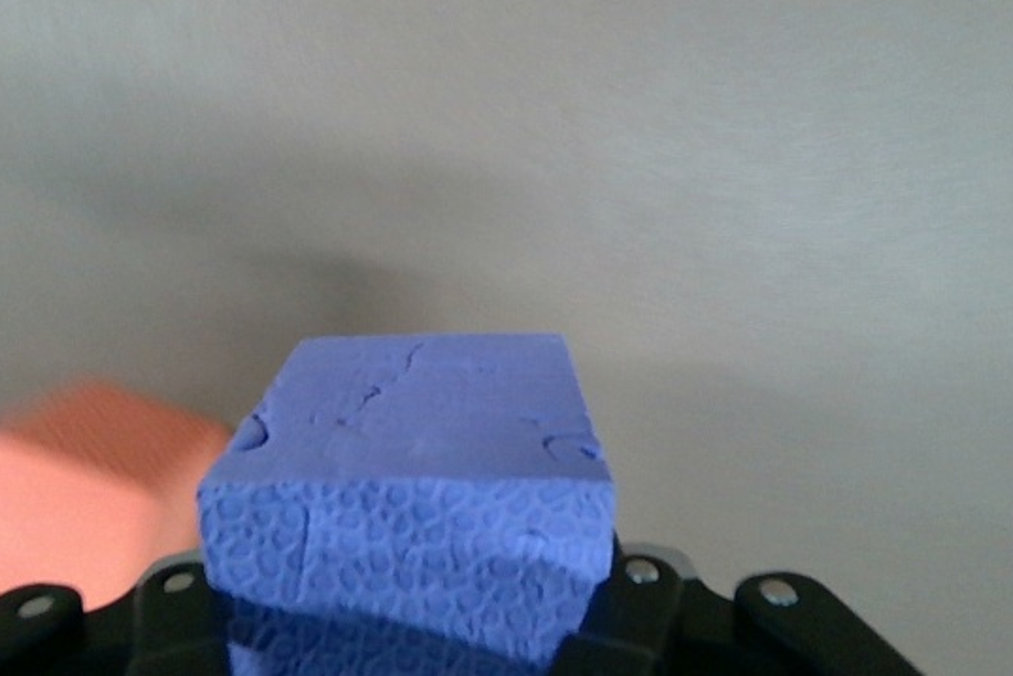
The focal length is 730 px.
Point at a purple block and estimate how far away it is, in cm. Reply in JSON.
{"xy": [414, 484], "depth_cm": 10.8}
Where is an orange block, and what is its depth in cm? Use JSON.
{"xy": [74, 484], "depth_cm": 22.0}
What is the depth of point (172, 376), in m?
0.271
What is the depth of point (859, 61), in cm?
25.0
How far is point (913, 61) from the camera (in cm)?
24.9
